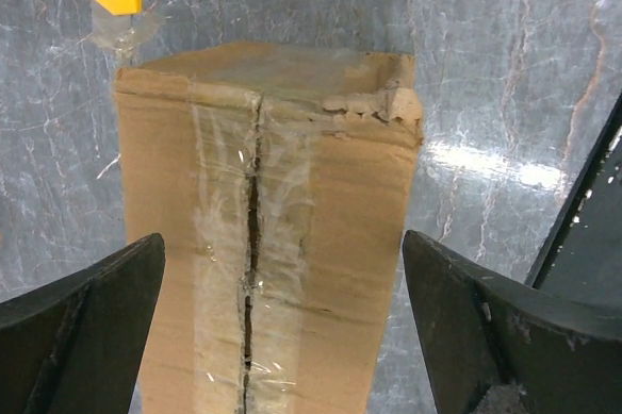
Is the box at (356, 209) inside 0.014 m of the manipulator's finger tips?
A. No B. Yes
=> A
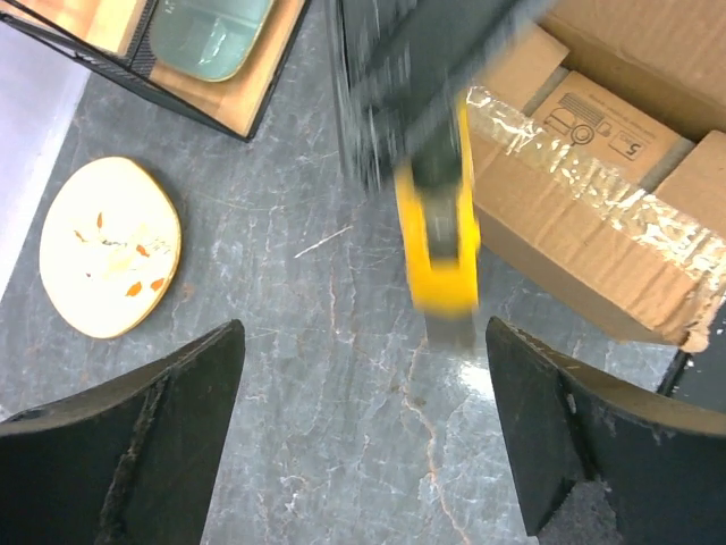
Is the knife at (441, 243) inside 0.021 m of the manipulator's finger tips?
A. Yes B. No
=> B
